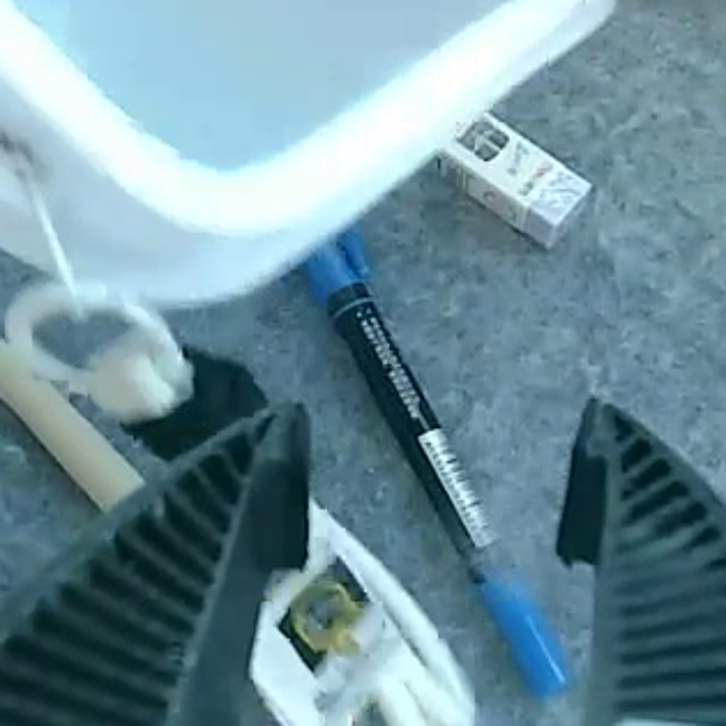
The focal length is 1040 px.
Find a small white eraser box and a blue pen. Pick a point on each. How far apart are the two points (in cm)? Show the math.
Small white eraser box: pixel (515, 176), depth ~ 25.3 cm
Blue pen: pixel (422, 450), depth ~ 22.9 cm
Gap in the image plane ~ 6.6 cm
Depth gap = 25.3 - 22.9 = 2.4 cm
Straight-line distance = sqrt(gap in the image plane**2 + depth gap**2) = sqrt(6.6**2 + 2.4**2) = 7.0 cm
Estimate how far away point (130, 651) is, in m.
0.087
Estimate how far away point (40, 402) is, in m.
0.236
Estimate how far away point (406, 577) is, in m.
0.225
